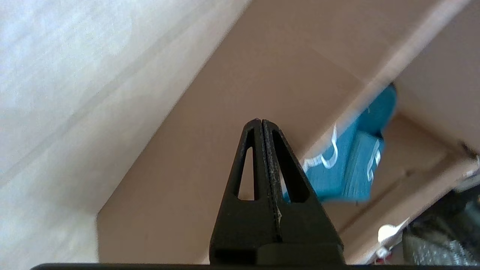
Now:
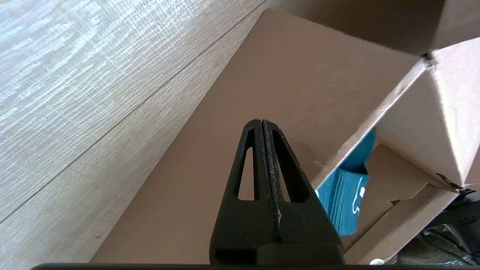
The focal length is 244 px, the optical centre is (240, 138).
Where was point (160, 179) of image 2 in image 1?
[169, 125]
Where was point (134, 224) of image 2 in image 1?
[143, 170]
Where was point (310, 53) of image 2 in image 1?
out of view
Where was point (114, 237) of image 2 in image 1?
[124, 184]
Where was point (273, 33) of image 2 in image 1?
out of view
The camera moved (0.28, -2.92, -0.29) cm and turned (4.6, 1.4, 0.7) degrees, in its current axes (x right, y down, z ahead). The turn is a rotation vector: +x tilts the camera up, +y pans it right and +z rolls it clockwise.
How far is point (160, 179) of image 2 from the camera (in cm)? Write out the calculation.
In image 1: (169, 125)
Lens distortion: small
Corrected for the turn = (169, 125) rotated by (-4.6, -1.4, -0.7) degrees = (163, 145)
Parallax in y = 145 - 179 = -34 px
Pixels from centre = 145 - 138 = 7 px
Depth = (focal length * move down - pixels from centre * move ahead) / parallax = (244 * (-2.92) - 7 * (-0.29)) / (-34) = (-712.48 - (-2.03)) / (-34) = -710.45 / (-34) = 20.9 cm
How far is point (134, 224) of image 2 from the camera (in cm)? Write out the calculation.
In image 1: (143, 170)
Lens distortion: small
Corrected for the turn = (143, 170) rotated by (-4.6, -1.4, -0.7) degrees = (135, 192)
Parallax in y = 192 - 224 = -32 px
Pixels from centre = 192 - 138 = 54 px
Depth = (focal length * move down - pixels from centre * move ahead) / parallax = (244 * (-2.92) - 54 * (-0.29)) / (-32) = (-712.48 - (-15.66)) / (-32) = -696.82 / (-32) = 21.8 cm
